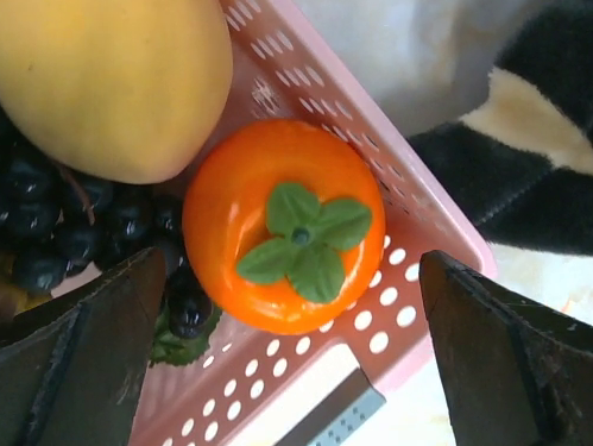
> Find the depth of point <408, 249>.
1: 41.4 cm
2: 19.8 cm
2
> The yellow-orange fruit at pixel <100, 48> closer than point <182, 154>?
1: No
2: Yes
2
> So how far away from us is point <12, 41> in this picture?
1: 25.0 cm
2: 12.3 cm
2
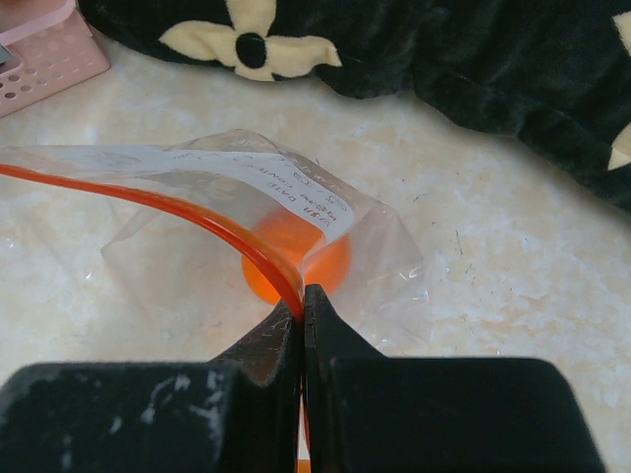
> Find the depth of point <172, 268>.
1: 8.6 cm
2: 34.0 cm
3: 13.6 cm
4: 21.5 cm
2
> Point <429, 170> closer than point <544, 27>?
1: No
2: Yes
1
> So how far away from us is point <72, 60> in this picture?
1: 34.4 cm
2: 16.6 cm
1
